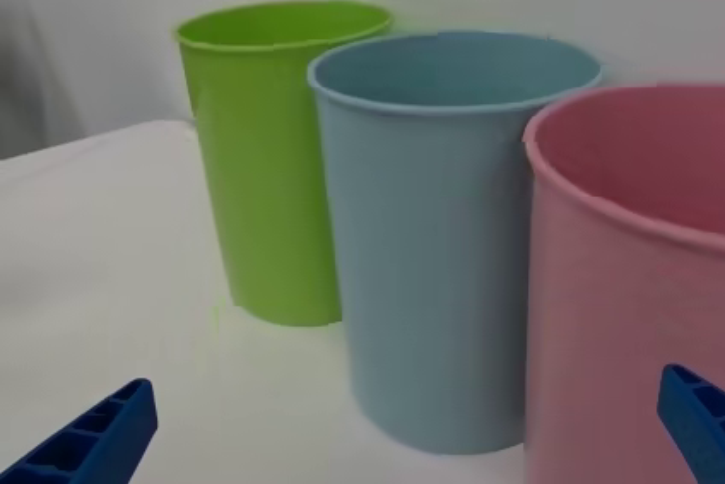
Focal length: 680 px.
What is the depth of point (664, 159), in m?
0.332
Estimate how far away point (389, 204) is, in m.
0.339
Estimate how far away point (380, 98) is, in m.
0.438
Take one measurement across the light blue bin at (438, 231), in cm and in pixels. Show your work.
Actual size ~ 26.7 cm
Edge pixels: (454, 31), (454, 454)
Size in pixels = 454 - 31 = 423 px
